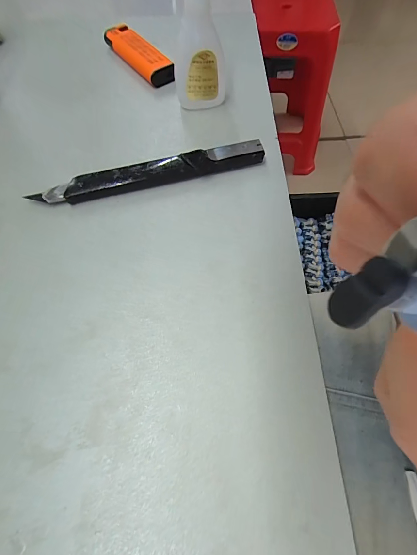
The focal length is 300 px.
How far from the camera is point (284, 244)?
16.7 cm

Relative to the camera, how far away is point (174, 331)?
145 mm

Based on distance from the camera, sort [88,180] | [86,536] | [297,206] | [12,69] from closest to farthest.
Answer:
[86,536], [88,180], [12,69], [297,206]

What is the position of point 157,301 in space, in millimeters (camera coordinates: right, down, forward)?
(-26, 12, 152)

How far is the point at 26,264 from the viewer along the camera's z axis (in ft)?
0.535

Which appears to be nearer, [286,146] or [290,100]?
[286,146]

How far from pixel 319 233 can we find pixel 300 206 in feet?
0.378

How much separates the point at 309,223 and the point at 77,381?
3.360 ft

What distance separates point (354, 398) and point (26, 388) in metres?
0.265

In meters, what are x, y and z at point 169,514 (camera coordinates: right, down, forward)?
(-0.014, 0.088, 0.112)

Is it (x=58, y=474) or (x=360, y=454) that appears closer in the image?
(x=58, y=474)

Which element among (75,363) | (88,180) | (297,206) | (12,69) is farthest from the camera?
(297,206)

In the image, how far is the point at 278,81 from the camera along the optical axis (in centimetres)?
121.8

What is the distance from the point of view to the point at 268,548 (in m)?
0.107

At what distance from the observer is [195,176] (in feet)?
0.616

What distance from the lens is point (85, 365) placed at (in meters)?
0.137

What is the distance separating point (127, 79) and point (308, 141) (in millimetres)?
998

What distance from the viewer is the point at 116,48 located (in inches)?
9.96

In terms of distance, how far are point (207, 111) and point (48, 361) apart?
0.194 m

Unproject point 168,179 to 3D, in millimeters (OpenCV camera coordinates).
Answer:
(-25, -61, 186)

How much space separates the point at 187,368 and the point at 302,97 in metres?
1.497

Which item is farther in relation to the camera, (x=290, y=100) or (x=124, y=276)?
(x=290, y=100)

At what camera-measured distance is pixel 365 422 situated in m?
0.267
